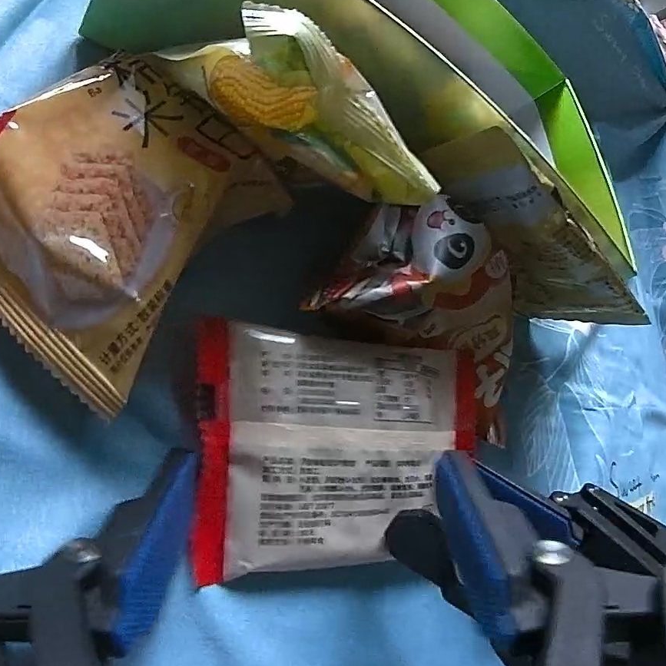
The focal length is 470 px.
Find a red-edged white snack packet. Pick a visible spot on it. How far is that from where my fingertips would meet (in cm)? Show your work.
Where the fingertips would meet: pixel (325, 462), depth ≈ 13.1 cm
Red-edged white snack packet: pixel (321, 435), depth ≈ 12.4 cm
Forward = object depth − fingertip depth = 12.4 − 13.1 = -0.7 cm
Right of the fingertips ≈ -0.1 cm
Down from the fingertips ≈ -0.9 cm
Total distance = √(forward² + right² + down²) = √((-0.7)² + (-0.1)² + (-0.9)²) = 1.1 cm
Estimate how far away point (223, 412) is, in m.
0.117
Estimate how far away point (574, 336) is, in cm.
26.3
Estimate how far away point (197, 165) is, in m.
0.115
